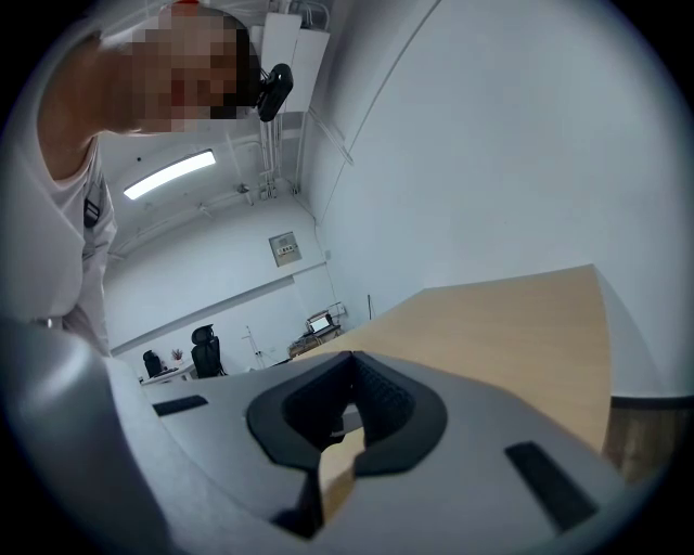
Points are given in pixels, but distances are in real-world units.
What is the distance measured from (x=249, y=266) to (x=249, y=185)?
1334 millimetres

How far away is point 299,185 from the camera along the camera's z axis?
2.709m

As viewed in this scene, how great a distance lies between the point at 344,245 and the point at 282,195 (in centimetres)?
174.6

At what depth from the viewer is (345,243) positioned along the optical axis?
6.768 ft

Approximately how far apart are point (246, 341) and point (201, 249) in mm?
1785

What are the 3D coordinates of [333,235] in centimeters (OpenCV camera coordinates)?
(-23.4, -56.6, 231.3)

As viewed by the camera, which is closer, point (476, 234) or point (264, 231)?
point (476, 234)

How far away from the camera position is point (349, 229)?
183.9 cm

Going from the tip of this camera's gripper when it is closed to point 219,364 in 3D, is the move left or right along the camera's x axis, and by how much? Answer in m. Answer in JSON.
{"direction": "left", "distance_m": 1.277}

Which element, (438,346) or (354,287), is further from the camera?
(354,287)

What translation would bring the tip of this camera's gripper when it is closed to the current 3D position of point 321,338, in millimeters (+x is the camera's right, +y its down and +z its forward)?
(-433, 942, 2332)

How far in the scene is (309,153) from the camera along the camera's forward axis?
77.39 inches

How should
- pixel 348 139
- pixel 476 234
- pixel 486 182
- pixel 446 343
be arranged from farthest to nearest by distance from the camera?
pixel 348 139 → pixel 476 234 → pixel 486 182 → pixel 446 343

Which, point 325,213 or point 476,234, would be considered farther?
point 325,213

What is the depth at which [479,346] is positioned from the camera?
1.144 feet

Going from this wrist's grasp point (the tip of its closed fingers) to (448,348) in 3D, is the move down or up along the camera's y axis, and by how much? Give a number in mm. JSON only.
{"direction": "down", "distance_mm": 161}

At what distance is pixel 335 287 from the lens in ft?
9.685

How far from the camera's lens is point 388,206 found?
116.8cm

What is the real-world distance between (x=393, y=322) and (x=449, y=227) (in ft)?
1.985

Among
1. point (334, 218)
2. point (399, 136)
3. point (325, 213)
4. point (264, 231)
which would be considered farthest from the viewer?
point (264, 231)

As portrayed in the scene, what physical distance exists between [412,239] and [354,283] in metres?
1.305

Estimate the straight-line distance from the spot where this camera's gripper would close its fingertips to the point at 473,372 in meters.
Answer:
0.375

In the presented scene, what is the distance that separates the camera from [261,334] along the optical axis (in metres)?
2.535

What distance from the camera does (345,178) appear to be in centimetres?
151.1

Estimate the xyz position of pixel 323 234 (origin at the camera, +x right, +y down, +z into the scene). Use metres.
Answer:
(-0.437, -0.677, 2.683)

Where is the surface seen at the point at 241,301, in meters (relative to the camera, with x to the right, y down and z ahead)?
(-1.838, 0.456, 2.466)

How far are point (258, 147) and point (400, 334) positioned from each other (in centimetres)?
276.4
